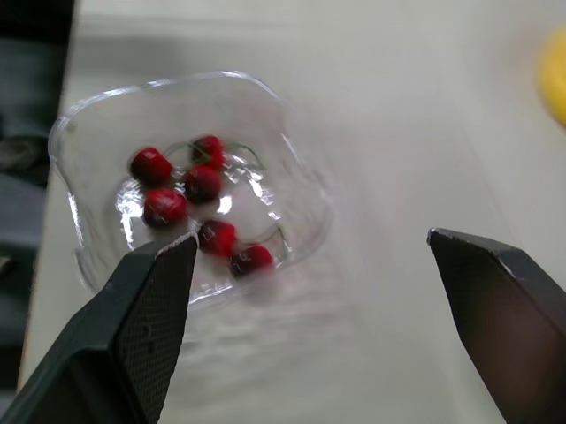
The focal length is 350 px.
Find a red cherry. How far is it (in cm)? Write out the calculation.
Pixel: (150, 167)
Edge pixels: (136, 154), (164, 182)
Apparent size = sqrt((164 - 136)**2 + (182 - 154)**2) = 40 px
Actual size ~ 3.1 cm
Distance = focal length * actual size / apparent size = 350 * 3.1 / 40 = 27.1 cm
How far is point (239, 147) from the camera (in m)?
0.309
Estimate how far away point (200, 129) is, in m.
0.316
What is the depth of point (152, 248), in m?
0.080
